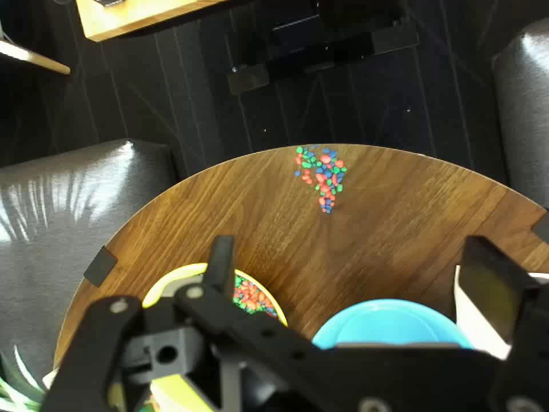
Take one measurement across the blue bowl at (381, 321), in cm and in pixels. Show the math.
True size ≈ 12.1 cm
Edge pixels: (324, 324), (454, 324)
Size in the image = 454 − 324 = 130 px
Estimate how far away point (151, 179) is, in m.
1.343
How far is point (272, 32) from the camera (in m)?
1.462
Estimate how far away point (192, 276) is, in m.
0.472
